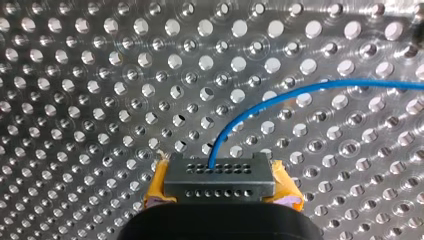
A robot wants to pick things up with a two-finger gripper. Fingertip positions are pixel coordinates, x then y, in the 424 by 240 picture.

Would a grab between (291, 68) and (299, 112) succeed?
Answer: Yes

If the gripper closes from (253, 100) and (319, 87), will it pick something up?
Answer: No

